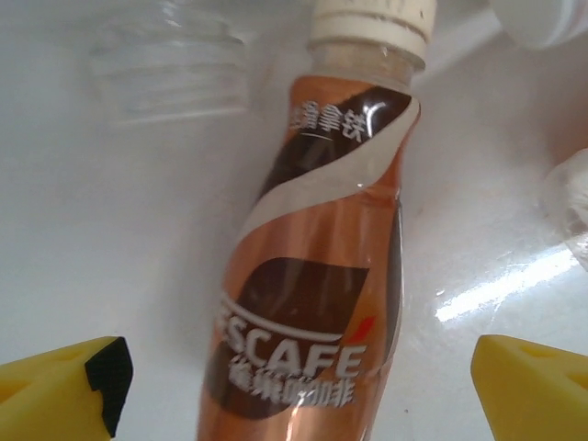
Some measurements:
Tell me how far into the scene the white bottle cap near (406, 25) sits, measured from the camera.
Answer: Roughly 8.7 centimeters.
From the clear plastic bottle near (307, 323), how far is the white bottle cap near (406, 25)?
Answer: Roughly 7.7 centimeters.
